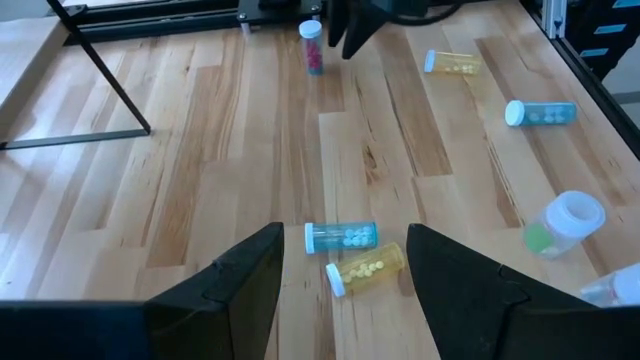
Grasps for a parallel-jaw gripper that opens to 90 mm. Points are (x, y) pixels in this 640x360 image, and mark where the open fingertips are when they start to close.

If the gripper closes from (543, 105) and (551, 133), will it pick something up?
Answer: Yes

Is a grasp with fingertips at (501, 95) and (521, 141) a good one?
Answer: Yes

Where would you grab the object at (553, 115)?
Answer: [[496, 114], [579, 115]]

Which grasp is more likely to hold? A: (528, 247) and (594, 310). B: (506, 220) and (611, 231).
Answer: B

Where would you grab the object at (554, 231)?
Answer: [[528, 203], [589, 254]]

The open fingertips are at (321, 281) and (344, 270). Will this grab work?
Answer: Yes

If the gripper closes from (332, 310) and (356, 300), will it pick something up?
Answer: No

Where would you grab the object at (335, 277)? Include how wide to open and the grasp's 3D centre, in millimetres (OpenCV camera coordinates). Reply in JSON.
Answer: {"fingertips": [[318, 267], [355, 298]], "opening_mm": 39, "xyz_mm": [12, 83, 269]}

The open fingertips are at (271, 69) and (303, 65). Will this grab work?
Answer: No

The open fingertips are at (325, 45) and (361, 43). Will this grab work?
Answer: No

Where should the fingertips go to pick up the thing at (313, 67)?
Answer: [[295, 50], [331, 48]]

